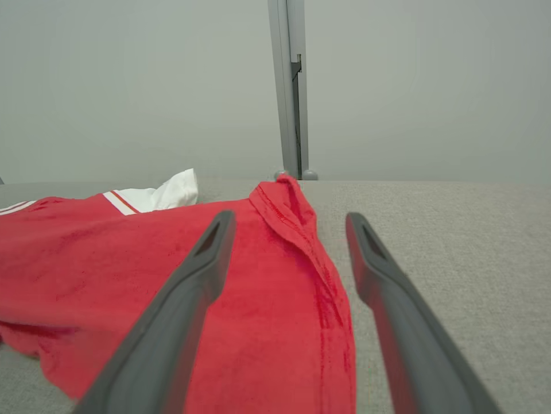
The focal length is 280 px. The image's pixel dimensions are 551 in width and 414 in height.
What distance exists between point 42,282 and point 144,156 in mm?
573

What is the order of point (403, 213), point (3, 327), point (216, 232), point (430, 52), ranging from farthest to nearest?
1. point (430, 52)
2. point (403, 213)
3. point (3, 327)
4. point (216, 232)

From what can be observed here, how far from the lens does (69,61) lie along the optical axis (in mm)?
655

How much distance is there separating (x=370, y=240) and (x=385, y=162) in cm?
59.0

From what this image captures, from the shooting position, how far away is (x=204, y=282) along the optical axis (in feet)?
0.27

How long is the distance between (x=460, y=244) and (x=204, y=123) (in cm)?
58.8

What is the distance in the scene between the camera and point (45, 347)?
0.20 meters

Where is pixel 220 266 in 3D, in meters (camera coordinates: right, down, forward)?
(-0.017, 0.018, 0.088)

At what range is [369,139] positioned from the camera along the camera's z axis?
60.6cm

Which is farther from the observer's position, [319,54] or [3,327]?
[319,54]

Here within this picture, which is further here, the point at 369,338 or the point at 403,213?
the point at 403,213

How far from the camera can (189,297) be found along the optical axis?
0.07 meters

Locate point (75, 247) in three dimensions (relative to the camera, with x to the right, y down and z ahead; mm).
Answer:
(-176, 36, 254)

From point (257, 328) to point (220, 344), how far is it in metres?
0.03

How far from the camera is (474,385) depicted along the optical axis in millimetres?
51

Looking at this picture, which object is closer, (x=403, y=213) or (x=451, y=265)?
(x=451, y=265)

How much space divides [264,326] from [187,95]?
587mm

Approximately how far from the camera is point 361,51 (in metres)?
0.52

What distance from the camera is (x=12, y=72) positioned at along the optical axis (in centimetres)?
69.9

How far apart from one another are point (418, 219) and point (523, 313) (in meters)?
0.12

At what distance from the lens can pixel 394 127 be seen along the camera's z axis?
580 mm

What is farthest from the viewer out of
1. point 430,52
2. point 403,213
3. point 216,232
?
point 430,52

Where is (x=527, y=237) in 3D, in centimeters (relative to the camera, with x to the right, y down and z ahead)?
(24.2, 2.9, 24.8)
